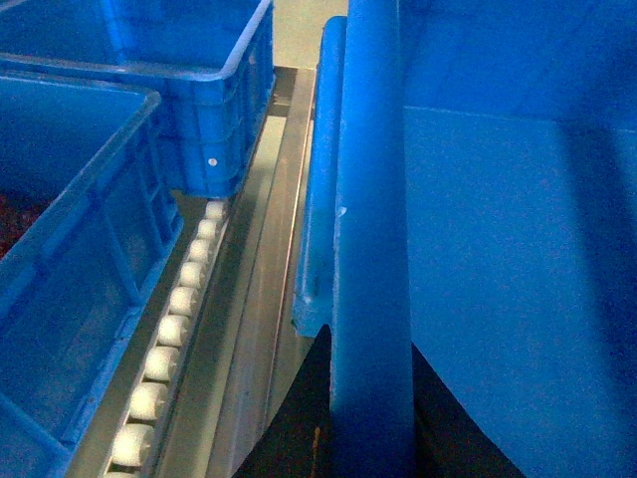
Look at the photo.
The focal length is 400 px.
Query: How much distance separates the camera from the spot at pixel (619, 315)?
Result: about 28.6 cm
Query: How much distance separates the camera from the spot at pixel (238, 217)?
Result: about 61.0 cm
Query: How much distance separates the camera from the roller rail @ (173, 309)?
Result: about 41.9 cm
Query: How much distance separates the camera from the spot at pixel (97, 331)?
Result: about 33.2 cm
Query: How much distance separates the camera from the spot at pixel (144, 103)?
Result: about 36.6 cm
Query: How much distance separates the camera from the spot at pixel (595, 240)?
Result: about 28.3 cm
